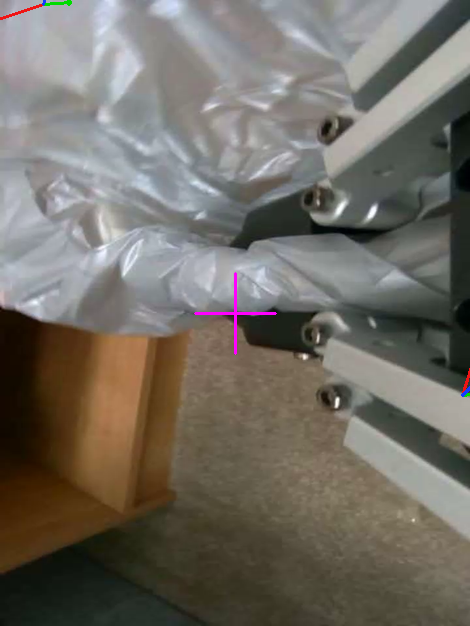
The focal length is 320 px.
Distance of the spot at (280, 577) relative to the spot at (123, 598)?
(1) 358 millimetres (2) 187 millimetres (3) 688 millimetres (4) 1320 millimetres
2
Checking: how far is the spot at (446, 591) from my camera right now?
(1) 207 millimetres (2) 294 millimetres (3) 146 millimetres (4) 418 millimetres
2
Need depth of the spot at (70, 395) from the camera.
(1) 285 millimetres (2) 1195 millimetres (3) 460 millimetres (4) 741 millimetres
3
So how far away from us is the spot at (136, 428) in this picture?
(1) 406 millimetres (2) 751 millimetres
1
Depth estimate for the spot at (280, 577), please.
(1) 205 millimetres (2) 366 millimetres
2
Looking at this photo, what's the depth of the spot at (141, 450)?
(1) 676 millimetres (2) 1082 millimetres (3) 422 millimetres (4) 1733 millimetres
3
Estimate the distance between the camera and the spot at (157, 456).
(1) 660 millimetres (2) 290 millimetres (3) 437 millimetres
3
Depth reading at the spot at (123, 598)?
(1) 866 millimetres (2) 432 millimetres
2
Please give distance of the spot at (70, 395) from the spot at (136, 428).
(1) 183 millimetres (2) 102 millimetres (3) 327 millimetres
2
